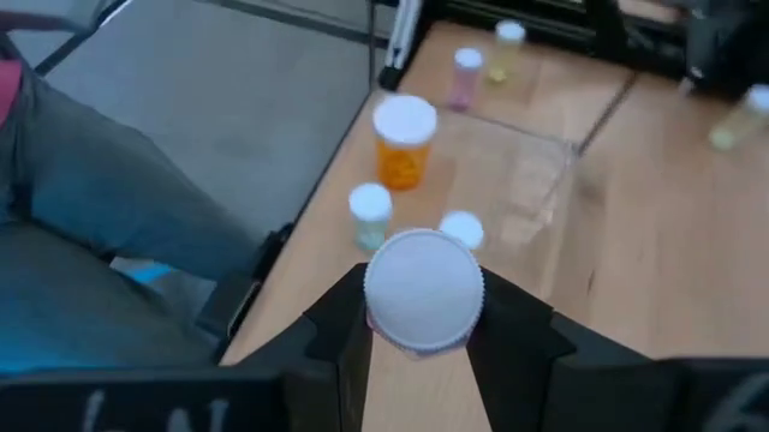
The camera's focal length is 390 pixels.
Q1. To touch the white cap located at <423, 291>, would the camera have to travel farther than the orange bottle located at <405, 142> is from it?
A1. no

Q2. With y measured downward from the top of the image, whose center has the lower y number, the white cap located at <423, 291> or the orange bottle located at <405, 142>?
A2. the orange bottle

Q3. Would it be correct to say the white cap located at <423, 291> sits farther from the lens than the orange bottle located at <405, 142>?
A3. no

